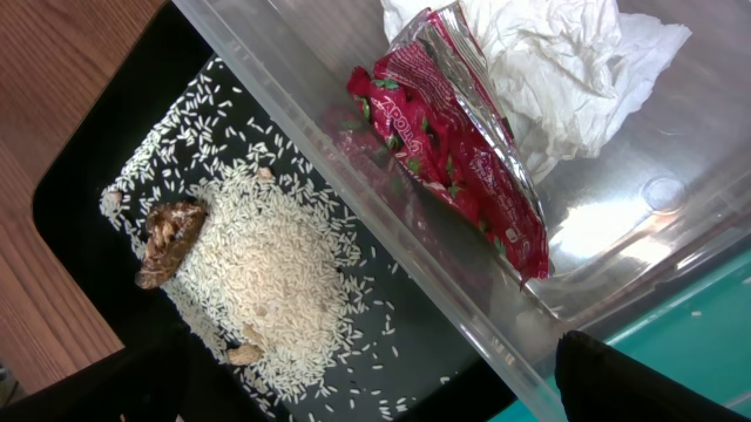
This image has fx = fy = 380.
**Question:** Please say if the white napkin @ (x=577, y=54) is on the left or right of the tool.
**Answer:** Right.

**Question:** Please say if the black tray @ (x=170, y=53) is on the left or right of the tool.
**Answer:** Left.

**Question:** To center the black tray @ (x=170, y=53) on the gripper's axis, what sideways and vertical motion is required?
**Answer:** Left: 123 mm and up: 58 mm.

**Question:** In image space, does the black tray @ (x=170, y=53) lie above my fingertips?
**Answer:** Yes.

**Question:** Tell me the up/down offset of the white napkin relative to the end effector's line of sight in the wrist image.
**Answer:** Up: 62 mm.

